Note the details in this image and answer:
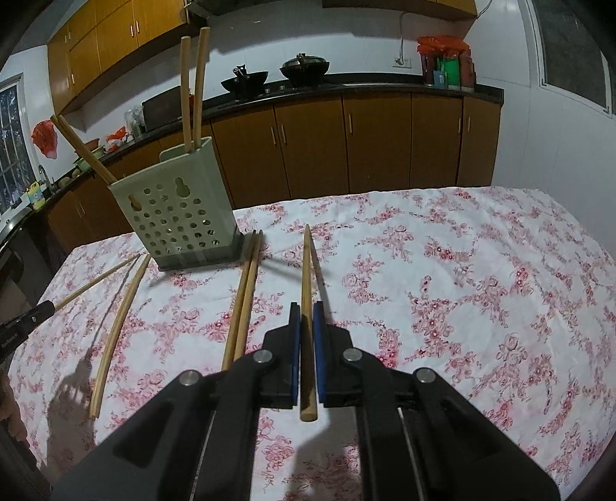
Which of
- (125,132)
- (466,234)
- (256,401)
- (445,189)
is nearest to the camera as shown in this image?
(256,401)

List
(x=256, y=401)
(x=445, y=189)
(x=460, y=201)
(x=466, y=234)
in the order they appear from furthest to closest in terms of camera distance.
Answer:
(x=445, y=189) > (x=460, y=201) > (x=466, y=234) > (x=256, y=401)

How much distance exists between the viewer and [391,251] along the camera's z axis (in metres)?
0.268

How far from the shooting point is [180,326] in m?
0.218

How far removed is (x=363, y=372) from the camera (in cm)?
7.0

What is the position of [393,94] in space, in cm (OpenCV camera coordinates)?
(49.1, -89.4, 108.8)

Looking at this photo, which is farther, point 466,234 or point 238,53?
point 238,53

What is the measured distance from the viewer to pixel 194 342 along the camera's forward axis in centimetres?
20.2

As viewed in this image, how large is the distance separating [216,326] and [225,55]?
78.26 inches

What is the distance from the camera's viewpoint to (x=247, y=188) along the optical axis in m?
1.457

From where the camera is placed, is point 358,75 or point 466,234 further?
point 358,75

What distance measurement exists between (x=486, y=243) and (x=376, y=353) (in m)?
0.220

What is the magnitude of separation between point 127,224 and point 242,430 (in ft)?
7.060

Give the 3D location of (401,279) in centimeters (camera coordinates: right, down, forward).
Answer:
(9.8, 3.0, 23.4)

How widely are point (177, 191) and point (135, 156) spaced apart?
5.114ft

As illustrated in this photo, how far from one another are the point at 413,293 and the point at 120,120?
8.512 ft

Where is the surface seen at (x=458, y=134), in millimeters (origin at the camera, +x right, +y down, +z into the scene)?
(995, -768, 1203)

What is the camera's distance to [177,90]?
4.561 ft

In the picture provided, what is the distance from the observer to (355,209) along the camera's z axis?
34.7 centimetres

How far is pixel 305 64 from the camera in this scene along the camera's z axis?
3.647 ft

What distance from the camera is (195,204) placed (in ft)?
0.771

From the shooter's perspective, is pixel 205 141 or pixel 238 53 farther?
pixel 238 53

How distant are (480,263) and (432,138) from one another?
1.379 meters
